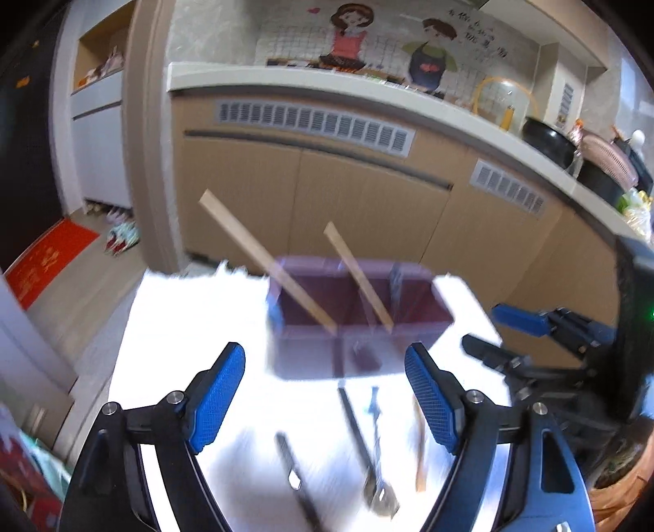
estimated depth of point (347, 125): 23.0 inches.
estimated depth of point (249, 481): 6.9 inches.
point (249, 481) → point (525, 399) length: 9.3 inches.
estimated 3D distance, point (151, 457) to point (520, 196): 38.2 inches.
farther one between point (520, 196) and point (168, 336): Point (520, 196).
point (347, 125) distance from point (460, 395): 26.9 inches.
